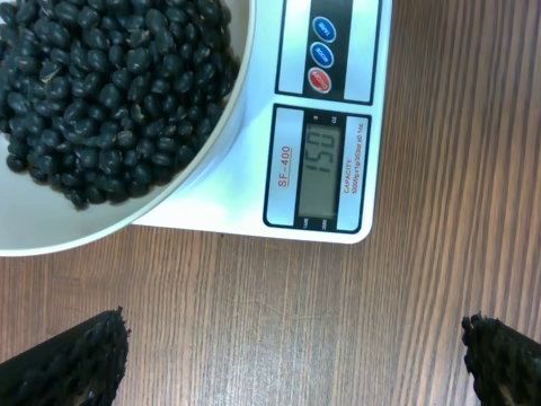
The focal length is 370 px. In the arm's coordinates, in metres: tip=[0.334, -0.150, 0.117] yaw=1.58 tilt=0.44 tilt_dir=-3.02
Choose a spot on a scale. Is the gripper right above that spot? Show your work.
Scale: at (287, 190)
Going straight down, the gripper lands at: (315, 257)
Error right in the image: about -0.016 m
Error up in the image: about 0.040 m
Image right, in the arm's axes = (cos(yaw), sin(yaw)) = (cos(1.58), sin(1.58)) = (-0.009, 1.000)
Image up, in the arm's axes = (-sin(yaw), cos(yaw)) = (-1.000, -0.009)
Move = error right * image right + error up * image up = -0.016 * (-0.009, 1.000) + 0.040 * (-1.000, -0.009) = (-0.040, -0.016) m
Target = tip + move = (0.334, -0.150) + (-0.040, -0.016) = (0.294, -0.166) m
Distance to move = sqrt((-0.040)^2 + (-0.016)^2) = 0.043 m
Lined up (within 0.02 m)? 0.043 >= 0.02, so no
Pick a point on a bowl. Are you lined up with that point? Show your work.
Bowl: at (9, 219)
Going straight down, the gripper lands at: (315, 257)
Error right in the image: about -0.125 m
Error up in the image: about 0.025 m
Image right, in the arm's axes = (cos(yaw), sin(yaw)) = (cos(1.58), sin(1.58)) = (-0.009, 1.000)
Image up, in the arm's axes = (-sin(yaw), cos(yaw)) = (-1.000, -0.009)
Move = error right * image right + error up * image up = -0.125 * (-0.009, 1.000) + 0.025 * (-1.000, -0.009) = (-0.024, -0.125) m
Target = tip + move = (0.334, -0.150) + (-0.024, -0.125) = (0.310, -0.275) m
Distance to move = sqrt((-0.024)^2 + (-0.125)^2) = 0.127 m
Lined up (within 0.02 m)? 0.127 >= 0.02, so no
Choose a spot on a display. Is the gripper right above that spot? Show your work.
Display: at (318, 191)
Going straight down, the gripper lands at: (315, 257)
Error right in the image: about 0.001 m
Error up in the image: about 0.039 m
Image right, in the arm's axes = (cos(yaw), sin(yaw)) = (cos(1.58), sin(1.58)) = (-0.009, 1.000)
Image up, in the arm's axes = (-sin(yaw), cos(yaw)) = (-1.000, -0.009)
Move = error right * image right + error up * image up = 0.001 * (-0.009, 1.000) + 0.039 * (-1.000, -0.009) = (-0.039, 0.001) m
Target = tip + move = (0.334, -0.150) + (-0.039, 0.001) = (0.295, -0.149) m
Distance to move = sqrt((-0.039)^2 + 0.001^2) = 0.039 m
Lined up (within 0.02 m)? 0.039 >= 0.02, so no
